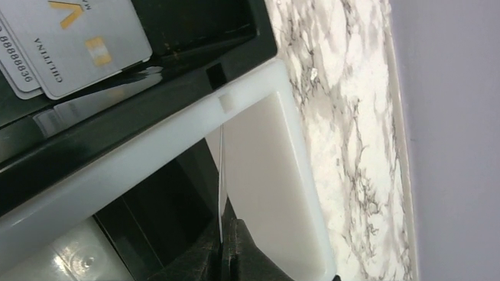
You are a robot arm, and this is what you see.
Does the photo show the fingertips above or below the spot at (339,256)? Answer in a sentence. The fingertips appear above the spot at (339,256) in the photo.
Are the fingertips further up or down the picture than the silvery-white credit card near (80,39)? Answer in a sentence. In the picture, the fingertips appear further down.
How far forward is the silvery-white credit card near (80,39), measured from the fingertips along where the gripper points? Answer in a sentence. The gripper's remaining advance to be level with the silvery-white credit card near (80,39) is 5.7cm.
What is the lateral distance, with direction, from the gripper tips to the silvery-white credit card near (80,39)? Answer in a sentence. The horizontal offset in the image from the tool tip to the silvery-white credit card near (80,39) is 6.2cm to the left.
